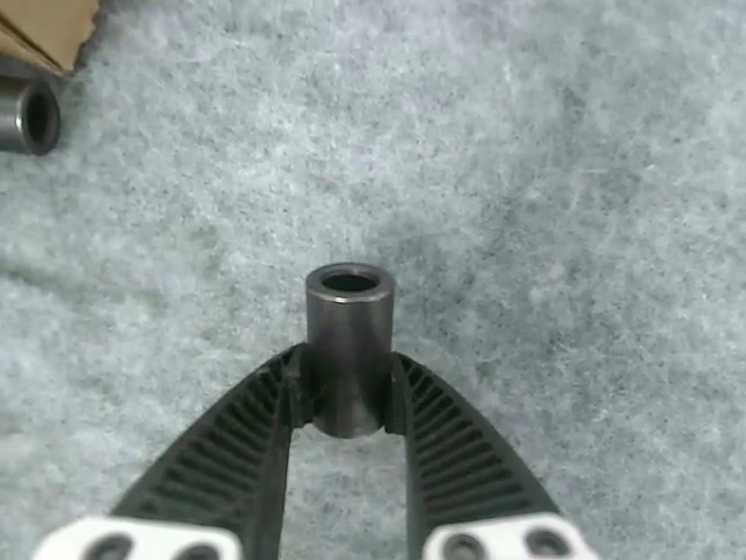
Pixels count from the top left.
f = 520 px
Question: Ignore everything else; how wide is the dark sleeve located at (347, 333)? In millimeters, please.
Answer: 18

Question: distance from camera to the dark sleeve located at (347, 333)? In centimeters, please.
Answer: 11.2

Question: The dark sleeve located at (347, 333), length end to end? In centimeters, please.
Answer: 4.1

